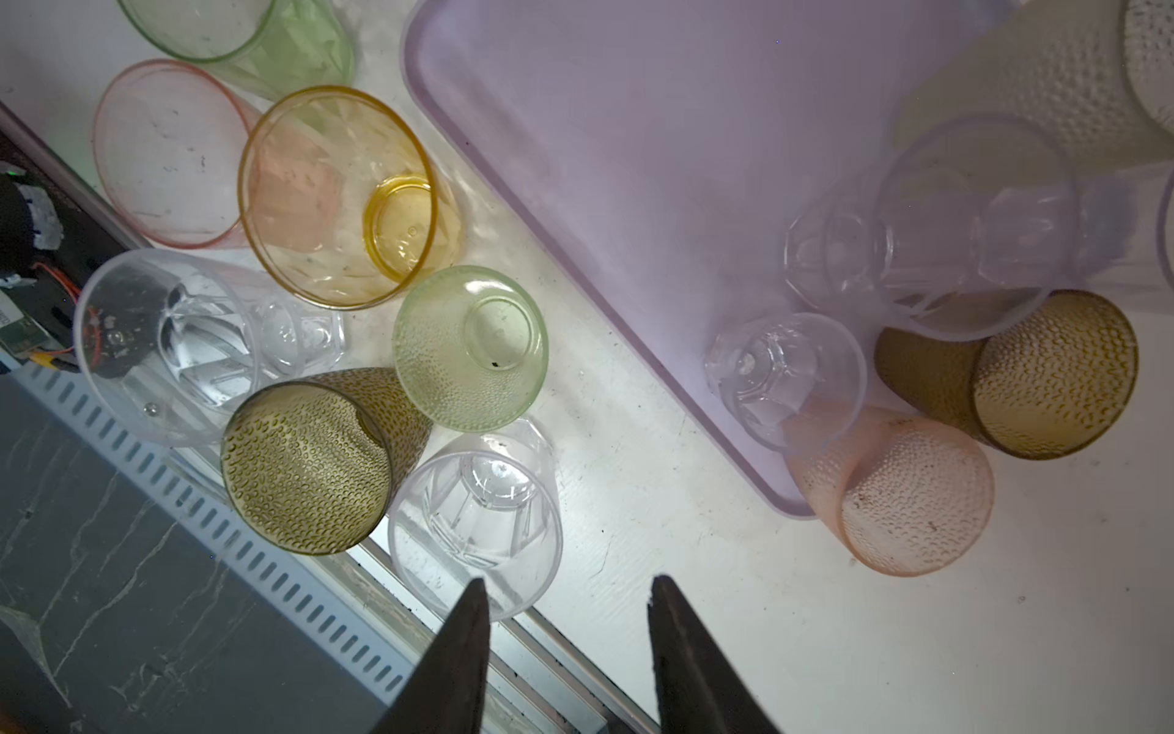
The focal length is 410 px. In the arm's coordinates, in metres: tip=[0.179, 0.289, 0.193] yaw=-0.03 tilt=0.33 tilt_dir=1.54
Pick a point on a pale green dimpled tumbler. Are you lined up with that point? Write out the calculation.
Pale green dimpled tumbler: pixel (471, 329)
Spot straight below the gripper: (571, 409)
Gap right in the picture ≈ -0.048 m
Gap up in the picture ≈ 0.053 m
Picture right, in the arm's axes = (cos(yaw), sin(yaw)) = (cos(-0.03), sin(-0.03)) = (1.000, -0.030)
Picture up, in the arm's axes = (-sin(yaw), cos(yaw)) = (0.030, 1.000)
Move = gap right * picture right + gap up * picture up = -0.048 * (1.000, -0.030) + 0.053 * (0.030, 1.000) = (-0.046, 0.054) m
Target = tip + move = (0.179, 0.289) + (-0.046, 0.054) = (0.133, 0.343) m
Length of the move = sqrt((-0.046)^2 + 0.054^2) = 0.071 m
Lined up (within 0.02 m)? 0.071 >= 0.02, so no
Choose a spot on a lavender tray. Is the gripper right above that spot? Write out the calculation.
Lavender tray: pixel (654, 123)
Spot straight below the gripper: (571, 409)
Gap right in the picture ≈ 0.048 m
Gap up in the picture ≈ 0.166 m
Picture right, in the arm's axes = (cos(yaw), sin(yaw)) = (cos(-0.03), sin(-0.03)) = (1.000, -0.030)
Picture up, in the arm's axes = (-sin(yaw), cos(yaw)) = (0.030, 1.000)
Move = gap right * picture right + gap up * picture up = 0.048 * (1.000, -0.030) + 0.166 * (0.030, 1.000) = (0.053, 0.165) m
Target = tip + move = (0.179, 0.289) + (0.053, 0.165) = (0.232, 0.454) m
Length of the move = sqrt(0.053^2 + 0.165^2) = 0.173 m
Lined up (within 0.02 m)? 0.173 >= 0.02, so no
